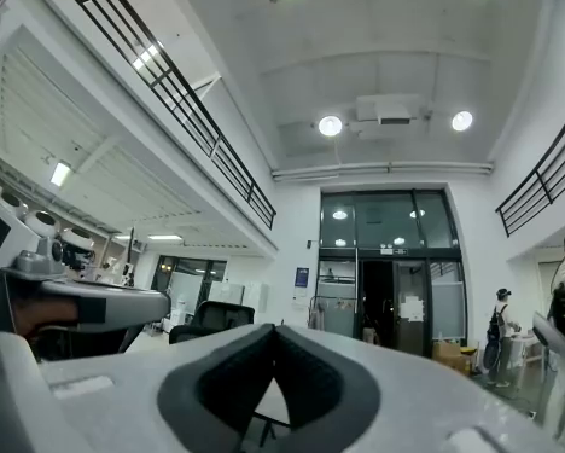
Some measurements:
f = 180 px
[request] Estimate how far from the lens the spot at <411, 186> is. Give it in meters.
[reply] About 4.72 m.
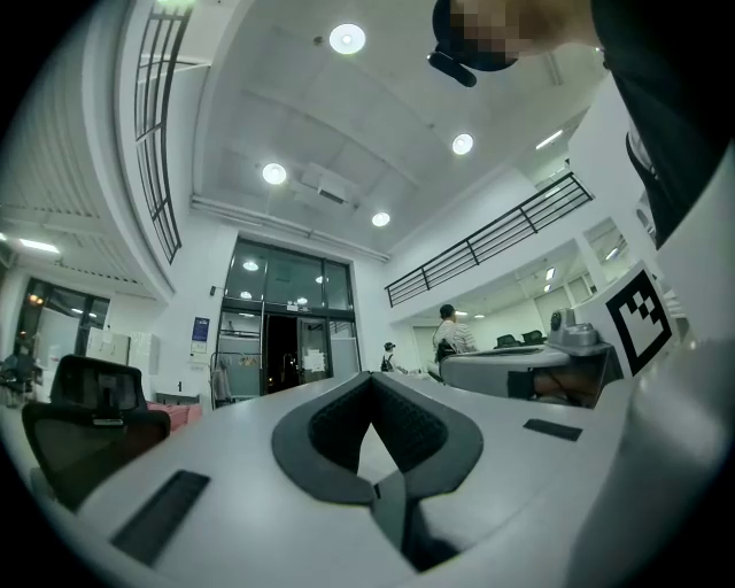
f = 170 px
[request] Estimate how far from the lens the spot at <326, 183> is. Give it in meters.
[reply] About 3.83 m.
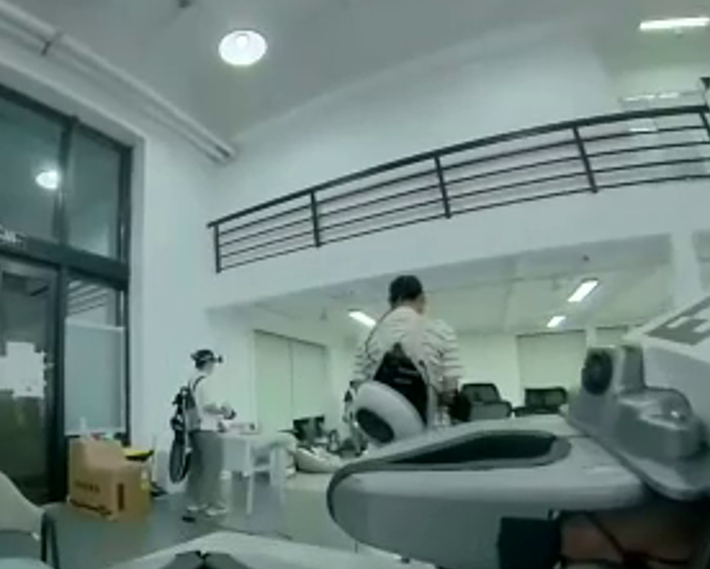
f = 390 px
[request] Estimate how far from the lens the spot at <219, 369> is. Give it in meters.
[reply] About 5.47 m.
